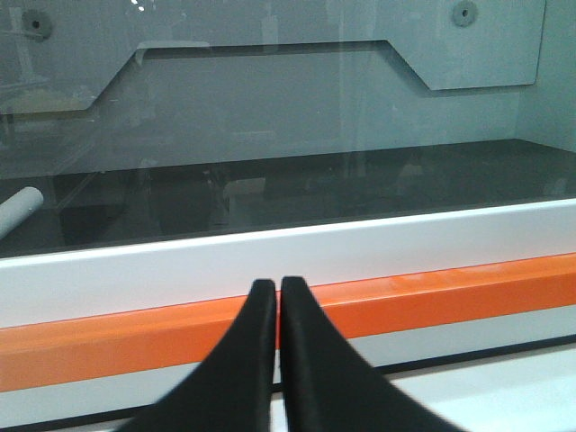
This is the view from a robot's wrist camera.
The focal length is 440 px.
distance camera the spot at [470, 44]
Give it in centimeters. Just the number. 97.4
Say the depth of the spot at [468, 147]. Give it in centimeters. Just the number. 101.4
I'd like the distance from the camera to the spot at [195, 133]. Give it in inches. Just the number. 37.3
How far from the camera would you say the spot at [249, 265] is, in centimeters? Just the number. 25.4
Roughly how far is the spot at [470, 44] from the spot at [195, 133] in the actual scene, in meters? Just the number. 0.627
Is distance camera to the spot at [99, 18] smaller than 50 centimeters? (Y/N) N
